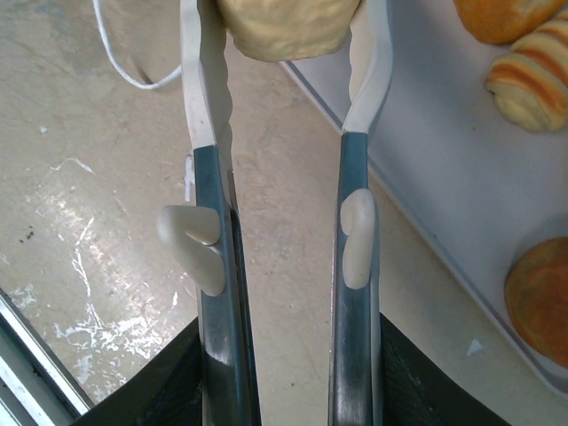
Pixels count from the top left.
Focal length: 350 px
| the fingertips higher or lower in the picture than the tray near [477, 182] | lower |
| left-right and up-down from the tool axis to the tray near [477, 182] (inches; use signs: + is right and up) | 5.5, -1.1 |
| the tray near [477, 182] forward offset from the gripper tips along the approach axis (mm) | 169 |
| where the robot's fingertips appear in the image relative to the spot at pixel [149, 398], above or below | above |
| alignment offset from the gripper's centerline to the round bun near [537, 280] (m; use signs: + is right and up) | 0.163, -0.072 |
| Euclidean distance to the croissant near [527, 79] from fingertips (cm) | 23.9 |
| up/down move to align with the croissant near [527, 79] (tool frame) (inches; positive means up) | 1.8 |
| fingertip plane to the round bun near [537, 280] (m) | 0.112 |
